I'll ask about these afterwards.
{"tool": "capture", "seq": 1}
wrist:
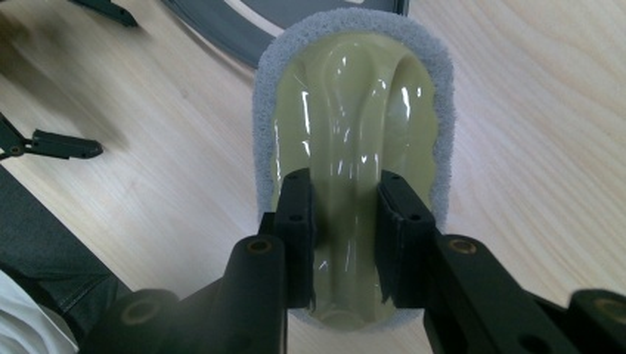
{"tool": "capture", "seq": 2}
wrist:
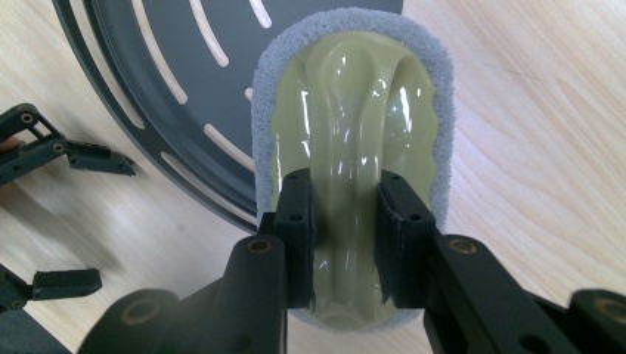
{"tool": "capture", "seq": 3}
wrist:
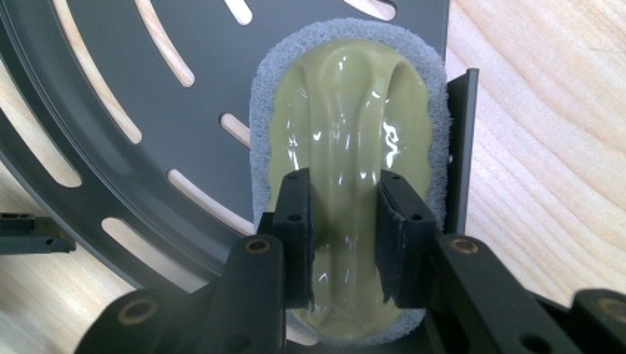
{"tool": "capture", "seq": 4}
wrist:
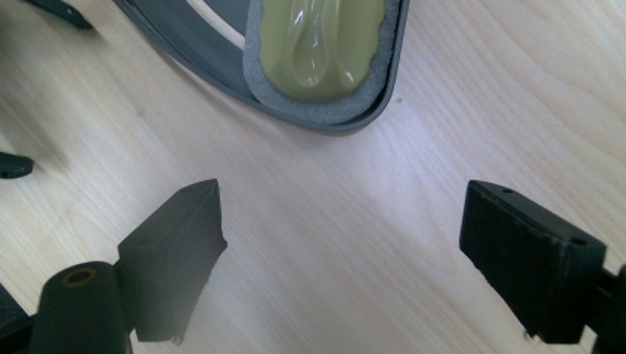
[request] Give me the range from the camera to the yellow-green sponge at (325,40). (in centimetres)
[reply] 15.4 centimeters
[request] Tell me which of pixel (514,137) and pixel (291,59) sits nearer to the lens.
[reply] Pixel (291,59)
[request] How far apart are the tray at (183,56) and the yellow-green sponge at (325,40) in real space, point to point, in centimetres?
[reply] 9.7 centimeters
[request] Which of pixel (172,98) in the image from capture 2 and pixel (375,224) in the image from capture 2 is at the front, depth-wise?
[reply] Pixel (375,224) in the image from capture 2
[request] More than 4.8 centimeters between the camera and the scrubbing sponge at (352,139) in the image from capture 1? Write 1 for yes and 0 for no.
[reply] 1
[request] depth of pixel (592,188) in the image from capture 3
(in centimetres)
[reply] 14.7 centimeters
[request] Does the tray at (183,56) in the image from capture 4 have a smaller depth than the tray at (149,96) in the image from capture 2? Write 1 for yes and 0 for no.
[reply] 1
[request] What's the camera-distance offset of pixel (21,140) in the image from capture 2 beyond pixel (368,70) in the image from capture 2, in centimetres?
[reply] 12.7 centimeters
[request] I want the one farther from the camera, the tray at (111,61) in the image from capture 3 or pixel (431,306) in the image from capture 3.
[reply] The tray at (111,61) in the image from capture 3
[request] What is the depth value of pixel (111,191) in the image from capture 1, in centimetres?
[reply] 25.7 centimeters
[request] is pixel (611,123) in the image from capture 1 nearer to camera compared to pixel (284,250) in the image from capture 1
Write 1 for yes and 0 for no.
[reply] 0
